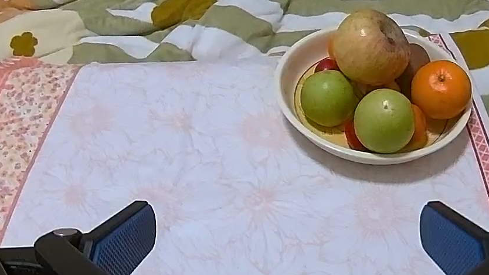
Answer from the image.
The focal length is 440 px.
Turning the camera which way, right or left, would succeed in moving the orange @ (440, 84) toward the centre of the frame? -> right
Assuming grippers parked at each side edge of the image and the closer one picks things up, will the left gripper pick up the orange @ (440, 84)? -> no
